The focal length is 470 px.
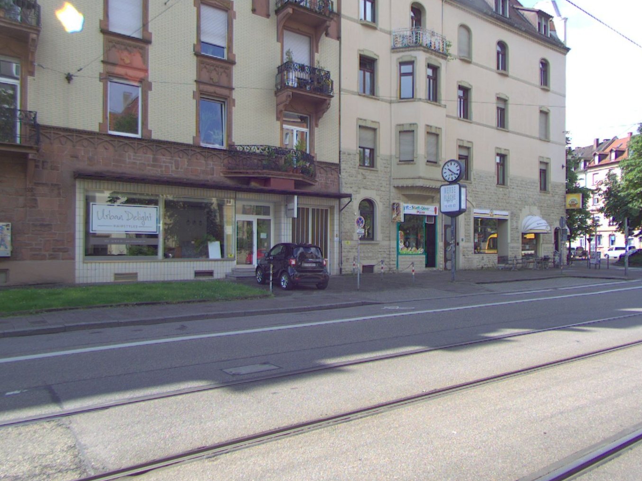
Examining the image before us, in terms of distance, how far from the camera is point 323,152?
71.6 feet

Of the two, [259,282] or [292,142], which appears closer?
[259,282]

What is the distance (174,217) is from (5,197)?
9.33m

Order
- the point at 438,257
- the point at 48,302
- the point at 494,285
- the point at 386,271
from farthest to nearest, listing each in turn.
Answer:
the point at 438,257
the point at 386,271
the point at 494,285
the point at 48,302

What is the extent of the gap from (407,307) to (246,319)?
4.33m

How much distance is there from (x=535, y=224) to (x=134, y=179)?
2539cm

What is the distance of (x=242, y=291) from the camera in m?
13.1

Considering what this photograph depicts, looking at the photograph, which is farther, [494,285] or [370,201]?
[370,201]

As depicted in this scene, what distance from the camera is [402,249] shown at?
24.9 m

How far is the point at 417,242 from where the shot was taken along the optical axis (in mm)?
27803

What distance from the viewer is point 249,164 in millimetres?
19409

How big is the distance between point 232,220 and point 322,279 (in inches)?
204

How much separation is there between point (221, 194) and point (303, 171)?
12.6 ft

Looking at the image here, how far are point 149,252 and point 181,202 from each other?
9.60ft

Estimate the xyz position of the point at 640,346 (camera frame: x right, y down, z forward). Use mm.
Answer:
(4680, 1498, 7199)

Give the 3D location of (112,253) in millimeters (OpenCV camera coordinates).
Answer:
(-7354, 431, 16014)

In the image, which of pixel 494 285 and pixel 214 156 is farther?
pixel 494 285

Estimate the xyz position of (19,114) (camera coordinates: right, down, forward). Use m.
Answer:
(-9.61, -3.85, 14.31)

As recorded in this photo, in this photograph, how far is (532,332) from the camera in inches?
324

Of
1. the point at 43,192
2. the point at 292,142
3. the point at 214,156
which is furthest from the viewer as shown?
the point at 292,142

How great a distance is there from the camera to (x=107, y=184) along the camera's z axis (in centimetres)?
1593

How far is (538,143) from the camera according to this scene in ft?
109

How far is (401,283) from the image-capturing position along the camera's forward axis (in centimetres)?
1786
